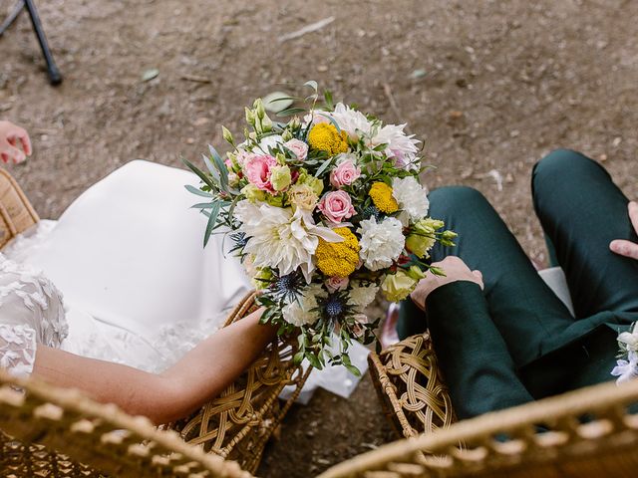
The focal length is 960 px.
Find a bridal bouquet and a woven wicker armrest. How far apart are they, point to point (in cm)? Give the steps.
Bridal bouquet: pixel (322, 219), depth ≈ 115.6 cm
Woven wicker armrest: pixel (248, 402), depth ≈ 126.7 cm
Offset across the image ≈ 25.9 cm
Depth offset = 126.7 − 115.6 = 11.1 cm
Distance = √(offset across the image² + depth offset²) = √(25.9² + 11.1²) = 28.2 cm
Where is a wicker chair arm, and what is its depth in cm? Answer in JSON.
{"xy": [412, 386], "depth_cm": 128.1}
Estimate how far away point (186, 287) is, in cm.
145.9
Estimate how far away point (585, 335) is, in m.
1.321
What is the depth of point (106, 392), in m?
1.144
